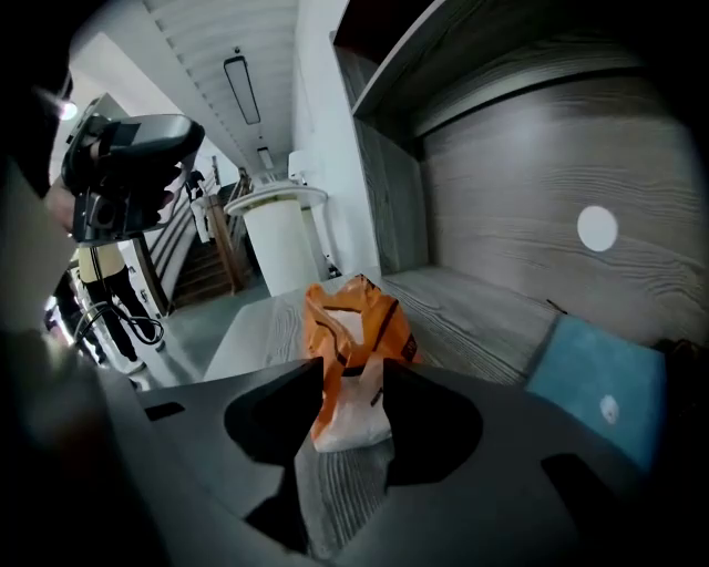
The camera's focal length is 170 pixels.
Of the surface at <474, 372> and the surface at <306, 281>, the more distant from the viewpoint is the surface at <306, 281>.
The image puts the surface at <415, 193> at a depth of 0.321 meters.
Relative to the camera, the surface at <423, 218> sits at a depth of 0.345 meters.
